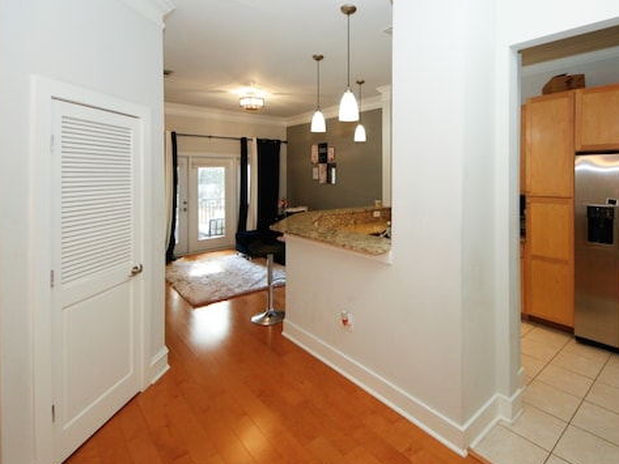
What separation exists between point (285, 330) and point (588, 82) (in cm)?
392

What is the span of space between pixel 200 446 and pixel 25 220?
149 centimetres

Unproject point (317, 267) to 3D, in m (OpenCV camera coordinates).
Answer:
(0.08, 0.30, 3.00)

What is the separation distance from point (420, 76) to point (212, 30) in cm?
209

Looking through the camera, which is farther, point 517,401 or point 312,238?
point 312,238

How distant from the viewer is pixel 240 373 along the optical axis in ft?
9.41

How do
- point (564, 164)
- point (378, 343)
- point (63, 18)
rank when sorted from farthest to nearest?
point (564, 164), point (378, 343), point (63, 18)

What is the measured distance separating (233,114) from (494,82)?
6.06 meters

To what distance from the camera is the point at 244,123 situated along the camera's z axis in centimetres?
749

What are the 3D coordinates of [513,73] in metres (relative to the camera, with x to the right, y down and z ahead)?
(1.23, -0.95, 1.98)

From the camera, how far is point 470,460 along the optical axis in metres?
1.84

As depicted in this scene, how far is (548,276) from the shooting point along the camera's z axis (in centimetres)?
318

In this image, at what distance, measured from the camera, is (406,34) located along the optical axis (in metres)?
2.02

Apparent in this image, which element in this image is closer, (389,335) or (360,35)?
(389,335)

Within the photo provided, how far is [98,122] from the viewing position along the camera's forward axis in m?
2.16

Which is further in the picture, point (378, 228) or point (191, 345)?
point (378, 228)

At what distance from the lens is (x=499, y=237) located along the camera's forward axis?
206 centimetres

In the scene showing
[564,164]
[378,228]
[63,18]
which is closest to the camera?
[63,18]

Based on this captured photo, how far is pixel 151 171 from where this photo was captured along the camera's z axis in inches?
102

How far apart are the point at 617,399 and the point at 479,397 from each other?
1121 millimetres

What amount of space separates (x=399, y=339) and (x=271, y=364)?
122cm

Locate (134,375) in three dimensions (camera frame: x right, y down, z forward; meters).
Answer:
(-1.18, 0.98, 2.57)

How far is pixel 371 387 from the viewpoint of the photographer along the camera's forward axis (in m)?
2.50
